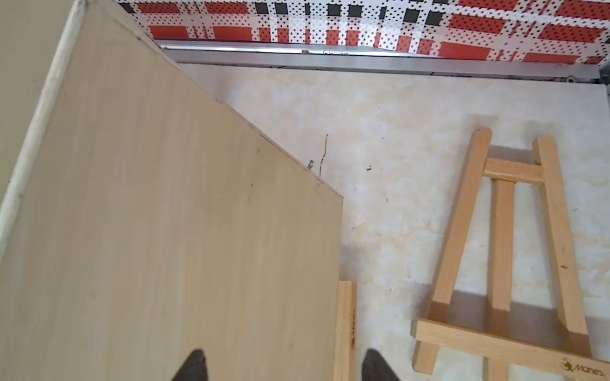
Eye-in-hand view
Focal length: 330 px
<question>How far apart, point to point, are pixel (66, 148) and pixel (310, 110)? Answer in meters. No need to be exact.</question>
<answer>Around 0.38m, point to point.</answer>
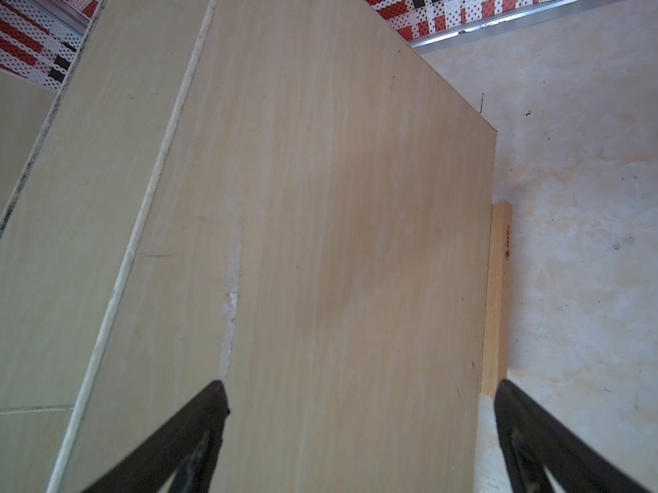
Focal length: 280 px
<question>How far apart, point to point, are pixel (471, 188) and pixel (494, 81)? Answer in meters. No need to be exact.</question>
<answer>Around 0.22m, point to point.</answer>
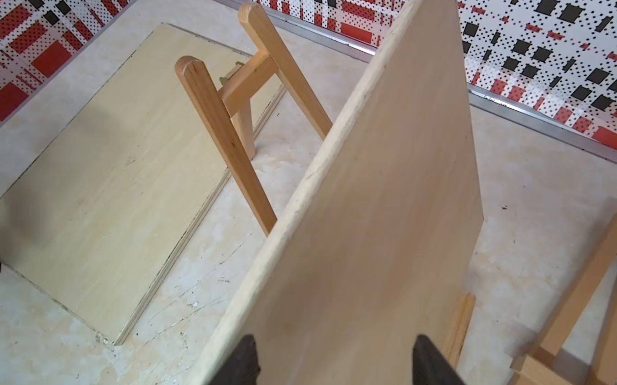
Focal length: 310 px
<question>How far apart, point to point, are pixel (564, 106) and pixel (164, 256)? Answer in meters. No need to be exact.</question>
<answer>Around 0.66m, point to point.</answer>
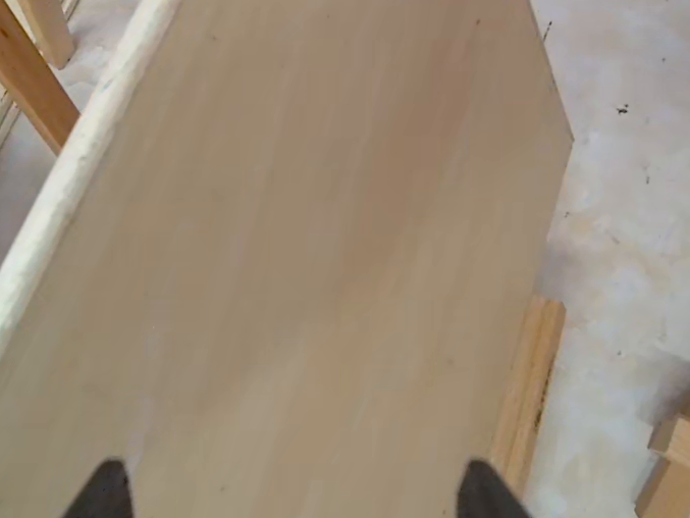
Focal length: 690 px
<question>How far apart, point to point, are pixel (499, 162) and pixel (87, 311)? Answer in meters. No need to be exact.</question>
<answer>Around 0.22m, point to point.</answer>
